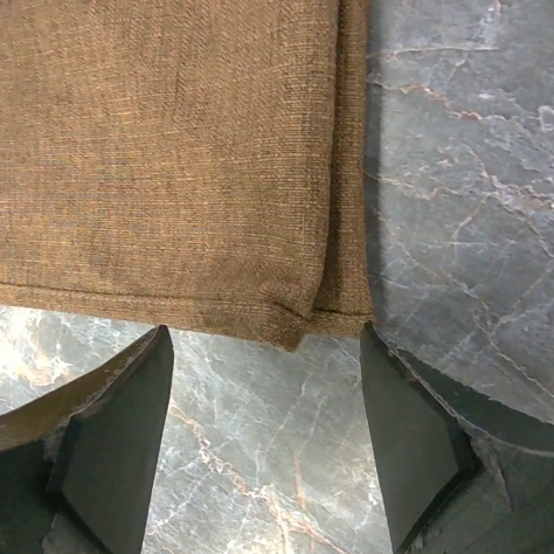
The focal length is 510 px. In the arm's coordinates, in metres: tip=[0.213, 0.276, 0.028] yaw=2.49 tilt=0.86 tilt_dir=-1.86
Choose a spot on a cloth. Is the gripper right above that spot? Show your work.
Cloth: at (113, 139)
Spot straight below the gripper: (280, 330)
Gap right in the image ~ -0.067 m
Gap up in the image ~ 0.065 m
Image right, in the arm's axes = (cos(yaw), sin(yaw)) = (cos(2.49), sin(2.49)) = (-0.795, 0.606)
Image up, in the arm's axes = (-sin(yaw), cos(yaw)) = (-0.606, -0.795)
Move = gap right * image right + gap up * image up = -0.067 * (-0.795, 0.606) + 0.065 * (-0.606, -0.795) = (0.014, -0.092) m
New position = tip + move = (0.213, 0.276) + (0.014, -0.092) = (0.227, 0.184) m
Length of the move = sqrt(0.014**2 + (-0.092)**2) = 0.093 m
Lined up (within 0.02 m)? 0.093 >= 0.02, so no
